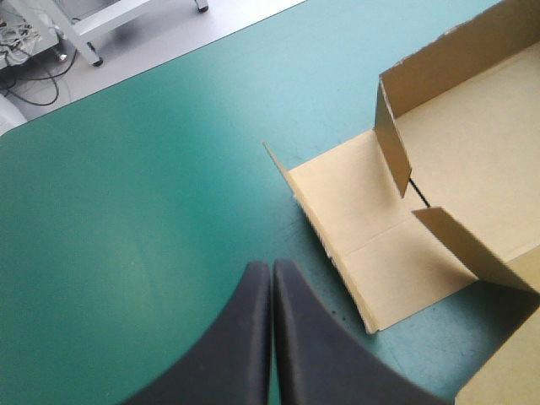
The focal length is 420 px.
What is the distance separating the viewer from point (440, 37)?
0.416 meters

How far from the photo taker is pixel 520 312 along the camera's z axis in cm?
36.2

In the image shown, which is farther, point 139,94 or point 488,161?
point 139,94

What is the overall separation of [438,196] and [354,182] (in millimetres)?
84

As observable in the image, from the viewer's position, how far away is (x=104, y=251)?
487 millimetres

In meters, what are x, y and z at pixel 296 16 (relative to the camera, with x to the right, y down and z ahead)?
(0.043, -0.239, 0.606)

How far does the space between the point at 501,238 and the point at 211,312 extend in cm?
28.7

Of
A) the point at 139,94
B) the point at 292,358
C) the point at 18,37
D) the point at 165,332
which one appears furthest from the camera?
the point at 18,37

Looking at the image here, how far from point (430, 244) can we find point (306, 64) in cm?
28.5

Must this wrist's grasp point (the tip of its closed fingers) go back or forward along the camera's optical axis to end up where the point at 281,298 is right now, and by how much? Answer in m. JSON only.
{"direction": "back", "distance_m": 0.026}

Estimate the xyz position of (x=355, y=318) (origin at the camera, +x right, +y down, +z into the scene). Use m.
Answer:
(0.083, 0.128, 0.391)

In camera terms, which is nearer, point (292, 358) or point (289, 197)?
point (292, 358)

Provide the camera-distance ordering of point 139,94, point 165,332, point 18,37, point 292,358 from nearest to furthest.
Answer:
point 292,358 → point 165,332 → point 139,94 → point 18,37

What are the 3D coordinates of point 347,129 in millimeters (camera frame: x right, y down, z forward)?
(95, -62, 493)

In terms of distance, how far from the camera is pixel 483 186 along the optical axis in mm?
418

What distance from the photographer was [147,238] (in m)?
0.482

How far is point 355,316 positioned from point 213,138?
0.901ft

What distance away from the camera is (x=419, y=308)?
1.247 feet

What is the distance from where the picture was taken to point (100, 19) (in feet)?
5.508

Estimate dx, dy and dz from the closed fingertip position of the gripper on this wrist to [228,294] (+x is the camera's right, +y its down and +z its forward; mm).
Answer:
(-41, 85, 308)

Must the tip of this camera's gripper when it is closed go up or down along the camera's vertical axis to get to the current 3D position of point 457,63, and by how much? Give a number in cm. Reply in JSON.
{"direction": "up", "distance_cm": 15.9}

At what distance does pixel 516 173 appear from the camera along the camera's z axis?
1.366 ft

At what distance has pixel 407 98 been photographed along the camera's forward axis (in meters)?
0.460

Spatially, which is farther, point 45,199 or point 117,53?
point 117,53

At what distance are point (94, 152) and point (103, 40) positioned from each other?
148.5 cm

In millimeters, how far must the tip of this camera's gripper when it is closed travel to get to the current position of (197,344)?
46

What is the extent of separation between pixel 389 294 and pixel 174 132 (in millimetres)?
332
